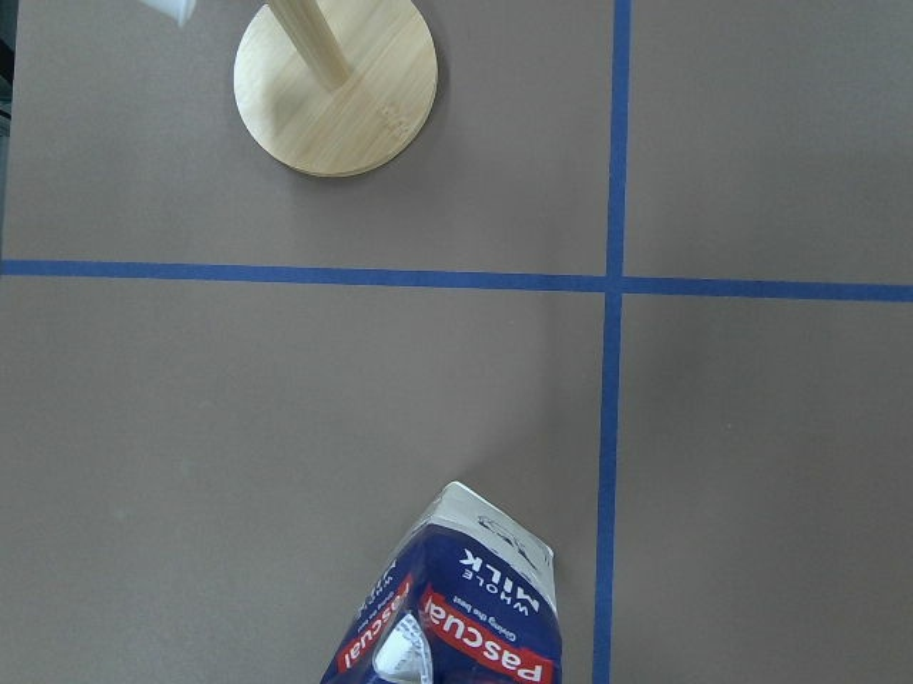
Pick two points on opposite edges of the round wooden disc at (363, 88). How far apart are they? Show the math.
Actual span: about 12.5 cm
Edge pixels: (234, 88), (435, 88)
Span in the image = 435 - 234 = 201 px
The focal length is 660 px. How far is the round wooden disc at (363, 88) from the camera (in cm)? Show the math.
Distance from the camera = focal length * actual span / span in the image = 660 * 12.5 / 201 = 41.0 cm
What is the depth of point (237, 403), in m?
0.41
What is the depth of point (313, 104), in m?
0.41
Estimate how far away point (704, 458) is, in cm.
39.0
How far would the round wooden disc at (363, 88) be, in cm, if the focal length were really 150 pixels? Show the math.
Distance from the camera = focal length * actual span / span in the image = 150 * 12.5 / 201 = 9.3 cm
